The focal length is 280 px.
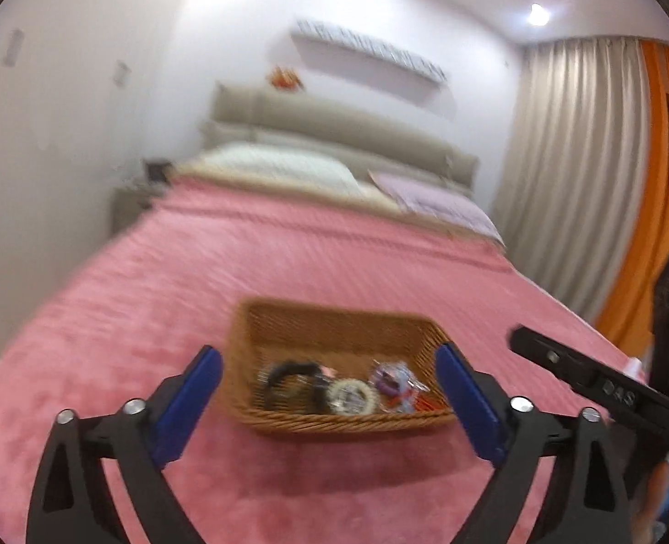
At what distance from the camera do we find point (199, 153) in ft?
5.264

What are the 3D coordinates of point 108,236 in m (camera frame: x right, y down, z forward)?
(-1.380, -0.217, 1.307)

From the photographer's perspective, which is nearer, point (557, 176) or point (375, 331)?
point (375, 331)

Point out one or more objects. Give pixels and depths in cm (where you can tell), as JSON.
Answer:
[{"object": "pink bedspread", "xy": [284, 250], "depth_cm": 69.6}, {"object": "cream coiled band", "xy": [353, 395]}, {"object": "brown wicker basket", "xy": [284, 329], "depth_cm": 35.5}, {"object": "purple coiled band", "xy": [391, 376]}]

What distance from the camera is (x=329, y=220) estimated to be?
1043 millimetres

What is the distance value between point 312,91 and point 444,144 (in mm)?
990

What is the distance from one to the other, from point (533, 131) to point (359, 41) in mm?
1561

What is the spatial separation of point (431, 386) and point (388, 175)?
5.080ft

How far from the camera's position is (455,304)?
660 mm

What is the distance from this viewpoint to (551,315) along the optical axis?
2.586 feet

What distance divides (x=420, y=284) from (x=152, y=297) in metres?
0.622

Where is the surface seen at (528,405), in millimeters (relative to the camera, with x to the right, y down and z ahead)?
(59, 40, 63)

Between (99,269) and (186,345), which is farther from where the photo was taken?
(99,269)

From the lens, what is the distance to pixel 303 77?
5.037 feet

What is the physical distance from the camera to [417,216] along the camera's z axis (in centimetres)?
125.4

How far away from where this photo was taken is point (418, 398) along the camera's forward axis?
300mm

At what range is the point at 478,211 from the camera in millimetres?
1455

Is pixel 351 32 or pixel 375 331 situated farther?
pixel 351 32
